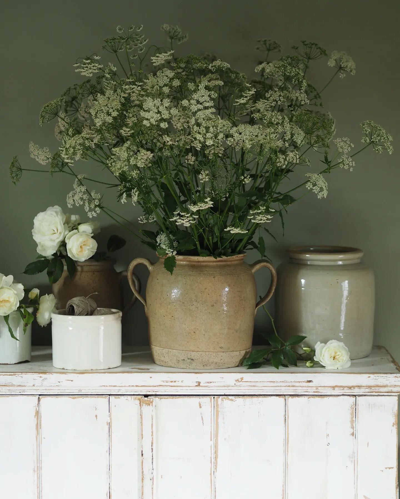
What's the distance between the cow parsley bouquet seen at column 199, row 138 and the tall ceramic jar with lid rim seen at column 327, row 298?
0.46 m.
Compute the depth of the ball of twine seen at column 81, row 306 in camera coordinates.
1.66 m.
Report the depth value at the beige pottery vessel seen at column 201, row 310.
1.62 m.
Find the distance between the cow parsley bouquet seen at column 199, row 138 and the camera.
1.49 m.
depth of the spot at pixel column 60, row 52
1.89 m.
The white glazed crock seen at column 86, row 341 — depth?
1.63 m.
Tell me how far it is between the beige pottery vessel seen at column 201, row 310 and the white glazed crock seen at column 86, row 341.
0.24 m.
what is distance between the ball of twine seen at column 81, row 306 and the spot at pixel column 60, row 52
0.62 m.
